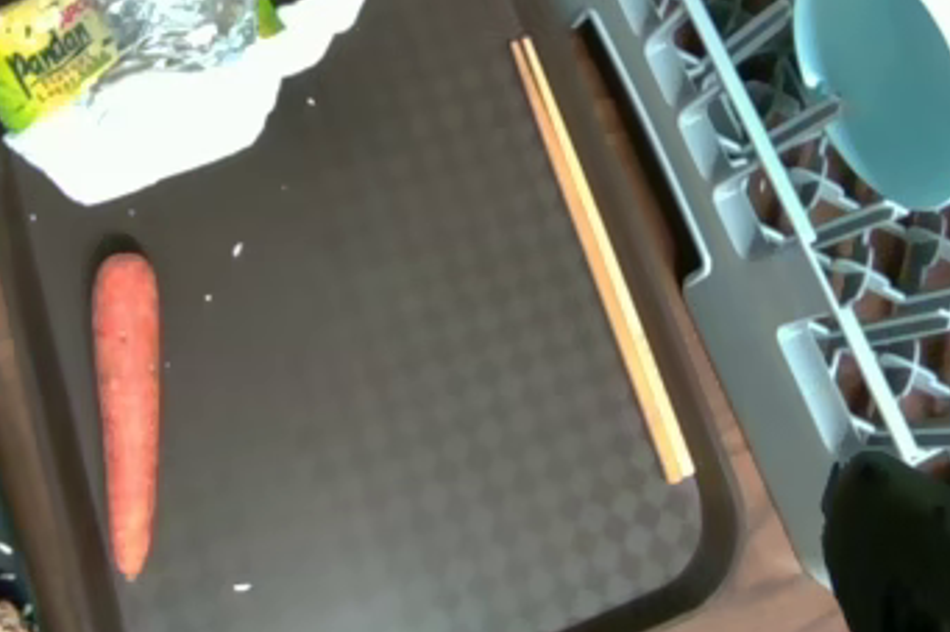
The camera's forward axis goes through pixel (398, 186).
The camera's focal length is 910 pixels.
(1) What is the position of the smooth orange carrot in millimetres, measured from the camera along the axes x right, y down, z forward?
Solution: [-119, 50, 391]
